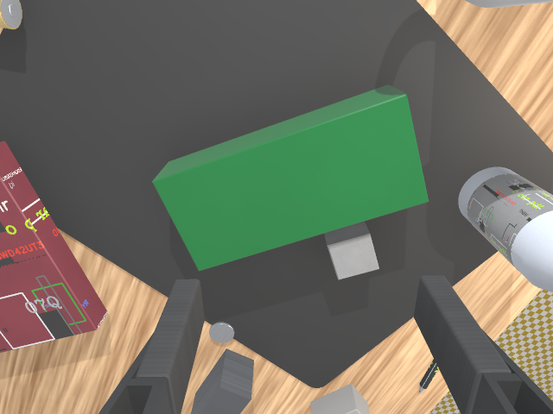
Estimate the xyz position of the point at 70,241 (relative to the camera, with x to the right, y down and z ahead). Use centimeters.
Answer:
(-16.4, 2.7, 30.4)

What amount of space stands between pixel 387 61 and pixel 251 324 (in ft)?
0.775

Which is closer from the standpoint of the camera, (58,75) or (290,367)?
(58,75)

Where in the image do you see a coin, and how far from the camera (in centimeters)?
(221, 332), 33.7 centimeters

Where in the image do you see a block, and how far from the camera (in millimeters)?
(352, 250), 268 millimeters

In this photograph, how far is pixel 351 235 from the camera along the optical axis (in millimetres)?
268

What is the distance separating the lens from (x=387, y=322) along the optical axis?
334 millimetres

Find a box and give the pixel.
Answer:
(295, 178)

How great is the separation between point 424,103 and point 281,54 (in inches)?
3.97

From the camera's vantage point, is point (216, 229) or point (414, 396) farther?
point (414, 396)

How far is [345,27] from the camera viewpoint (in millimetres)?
236

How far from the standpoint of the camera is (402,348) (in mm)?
350

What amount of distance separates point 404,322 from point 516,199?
0.496 ft

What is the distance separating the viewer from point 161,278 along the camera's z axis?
31.6cm

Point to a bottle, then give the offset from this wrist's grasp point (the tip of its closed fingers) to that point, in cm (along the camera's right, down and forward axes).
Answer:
(512, 220), offset (12.6, -2.5, 8.7)

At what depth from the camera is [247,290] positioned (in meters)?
0.321

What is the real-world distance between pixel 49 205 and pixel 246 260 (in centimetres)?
15.5

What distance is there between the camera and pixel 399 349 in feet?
1.153

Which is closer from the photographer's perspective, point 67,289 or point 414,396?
point 67,289

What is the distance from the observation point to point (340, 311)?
0.330 m

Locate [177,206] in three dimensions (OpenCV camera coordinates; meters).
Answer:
(-0.063, 0.000, 0.243)
